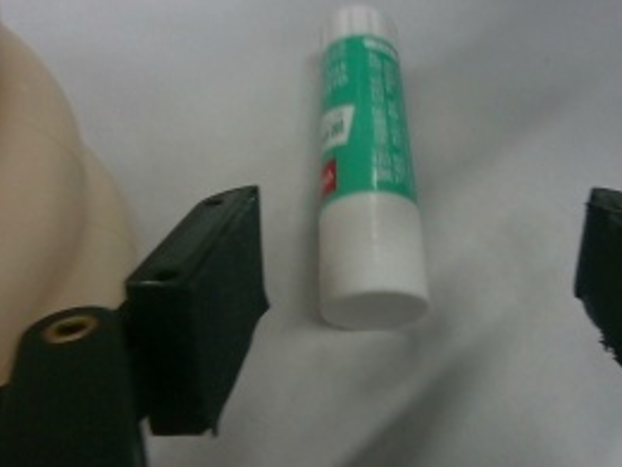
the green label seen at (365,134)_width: 2.2 cm.
